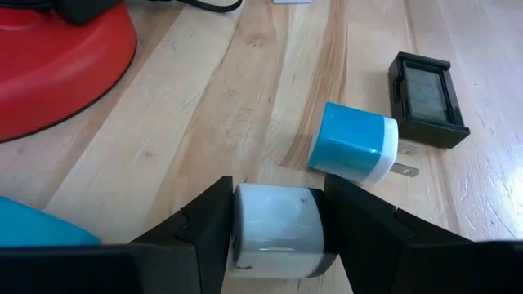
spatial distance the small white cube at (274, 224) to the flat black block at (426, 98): 12.9 centimeters
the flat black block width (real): 4.0 centimeters
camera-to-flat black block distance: 15.8 centimeters
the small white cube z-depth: 8.8 centimeters
